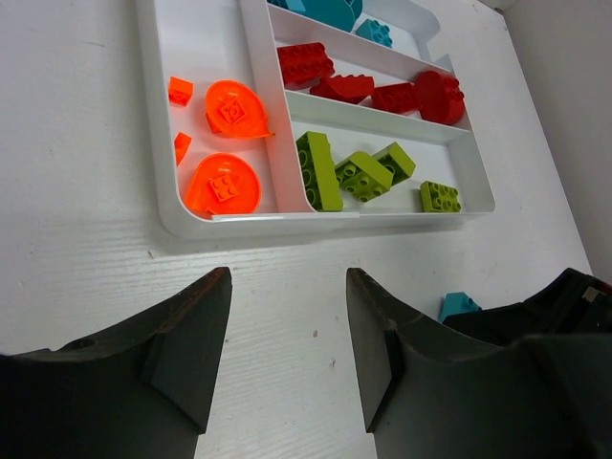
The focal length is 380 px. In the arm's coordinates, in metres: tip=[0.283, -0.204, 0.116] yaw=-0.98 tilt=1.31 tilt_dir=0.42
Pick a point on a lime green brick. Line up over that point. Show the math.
Lime green brick: pixel (361, 176)
Going straight down, the gripper lands at: (204, 315)
Offset right in the image ≈ 0.111 m
Offset up in the image ≈ 0.119 m
Image right, in the arm's axes = (cos(yaw), sin(yaw)) = (cos(-0.98), sin(-0.98)) = (0.557, -0.830)
Image up, in the arm's axes = (-sin(yaw), cos(yaw)) = (0.830, 0.557)
Move = offset right × image right + offset up × image up = 0.111 × (0.557, -0.830) + 0.119 × (0.830, 0.557) = (0.161, -0.026) m
New position = tip + move = (0.283, -0.204) + (0.161, -0.026) = (0.444, -0.230) m
Length of the move = √(0.161² + (-0.026)²) = 0.163 m
Lined up to begin with (within 0.02 m)? 0.163 ≥ 0.02, so no
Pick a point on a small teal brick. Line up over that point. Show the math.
Small teal brick: pixel (373, 31)
Going straight down, the gripper lands at: (204, 315)
Offset right in the image ≈ 0.143 m
Offset up in the image ≈ 0.309 m
Image right, in the arm's axes = (cos(yaw), sin(yaw)) = (cos(-0.98), sin(-0.98)) = (0.557, -0.830)
Image up, in the arm's axes = (-sin(yaw), cos(yaw)) = (0.830, 0.557)
Move = offset right × image right + offset up × image up = 0.143 × (0.557, -0.830) + 0.309 × (0.830, 0.557) = (0.336, 0.053) m
New position = tip + move = (0.283, -0.204) + (0.336, 0.053) = (0.619, -0.151) m
Length of the move = √(0.336² + 0.053²) = 0.340 m
Lined up to begin with (within 0.02 m)? 0.340 ≥ 0.02, so no
